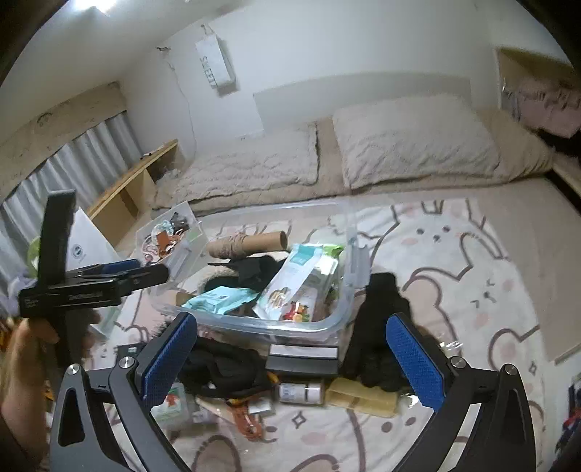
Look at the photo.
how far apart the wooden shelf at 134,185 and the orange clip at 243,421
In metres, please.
Around 1.249 m, point to point.

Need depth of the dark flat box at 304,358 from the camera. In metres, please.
Looks like 0.325 m.

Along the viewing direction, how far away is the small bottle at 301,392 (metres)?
Its depth is about 0.326 m.

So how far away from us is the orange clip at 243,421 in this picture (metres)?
Around 0.321 m.

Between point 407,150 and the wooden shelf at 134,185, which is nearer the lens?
The closer one is point 407,150.

